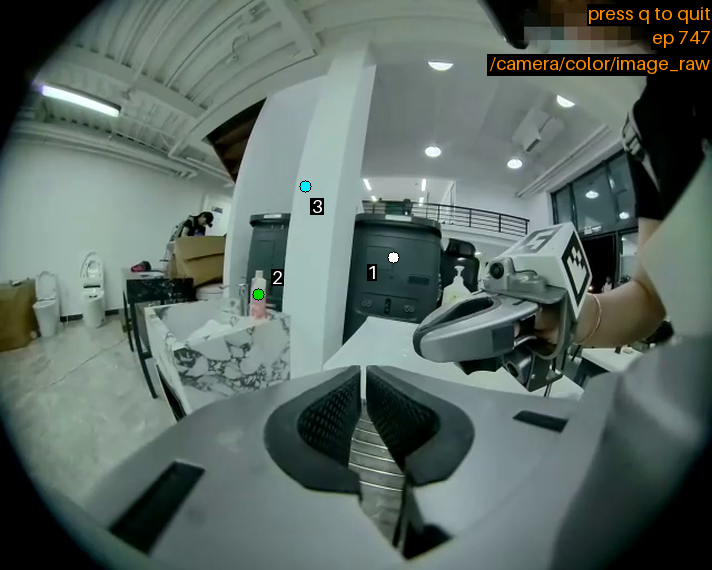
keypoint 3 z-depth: 24.9 inches
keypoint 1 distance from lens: 34.1 inches
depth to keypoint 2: 25.0 inches
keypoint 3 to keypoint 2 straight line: 19.4 inches
